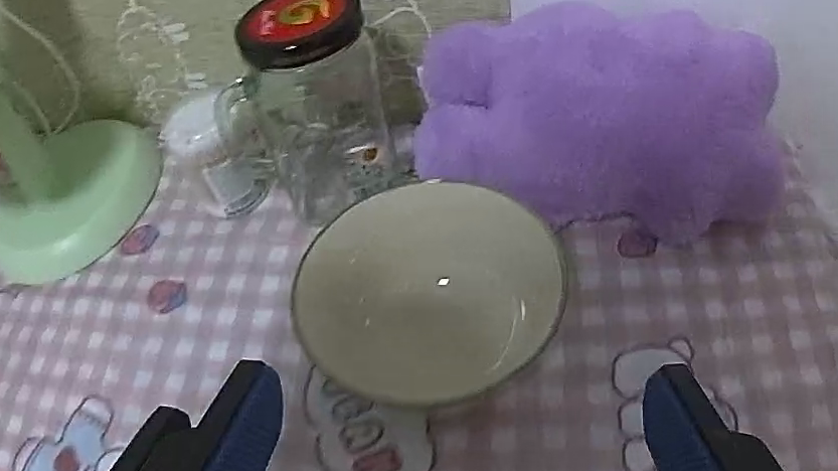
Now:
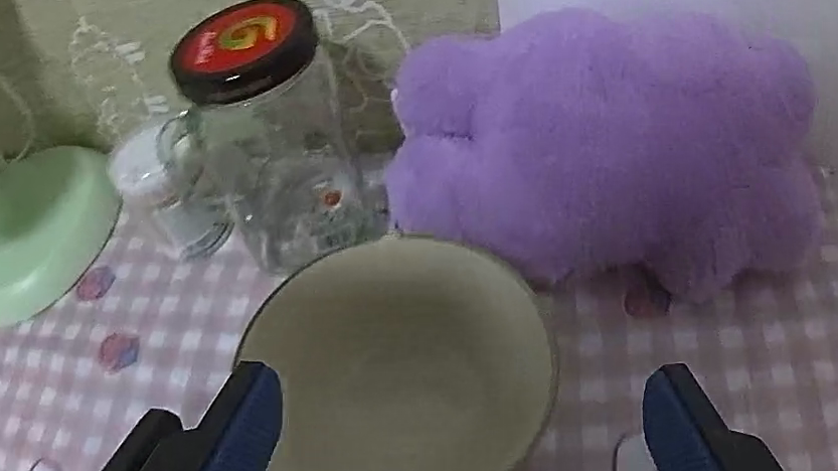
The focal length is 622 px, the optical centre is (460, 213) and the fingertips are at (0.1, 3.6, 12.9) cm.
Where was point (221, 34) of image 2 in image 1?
[280, 12]
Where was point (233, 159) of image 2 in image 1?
[274, 125]
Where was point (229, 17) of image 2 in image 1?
out of view
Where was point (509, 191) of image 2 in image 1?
[520, 152]
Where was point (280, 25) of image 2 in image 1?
[332, 6]
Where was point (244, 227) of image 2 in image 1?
[287, 184]
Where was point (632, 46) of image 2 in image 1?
[624, 33]
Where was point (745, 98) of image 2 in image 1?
[719, 74]
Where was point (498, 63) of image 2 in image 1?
[511, 45]
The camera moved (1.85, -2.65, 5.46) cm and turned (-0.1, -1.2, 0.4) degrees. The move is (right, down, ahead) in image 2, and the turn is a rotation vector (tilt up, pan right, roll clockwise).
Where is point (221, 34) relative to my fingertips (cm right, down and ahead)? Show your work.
Same point in image 1: (280, 12)
Lens distortion: too large to triangulate
Depth by eye ≈ 26.4 cm
Right of the camera ≈ -11.0 cm
Down from the camera ≈ -8.2 cm
From the fingertips = (right, down, depth) − fingertips = (-11.0, -8.2, 26.4) − (0.1, 3.6, 12.9) = (-11.1, -11.8, 13.5) cm
Between the fingers? no
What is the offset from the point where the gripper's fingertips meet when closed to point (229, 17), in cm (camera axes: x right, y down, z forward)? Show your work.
Same point in image 1: out of view, so can't triangulate
Depth by eye ≈ 27.4 cm
Right of the camera ≈ -11.1 cm
Down from the camera ≈ -9.4 cm
From the fingertips = (right, down, depth) − fingertips = (-11.1, -9.4, 27.4) − (0.1, 3.6, 12.9) = (-11.2, -13.0, 14.5) cm
Between the fingers? no
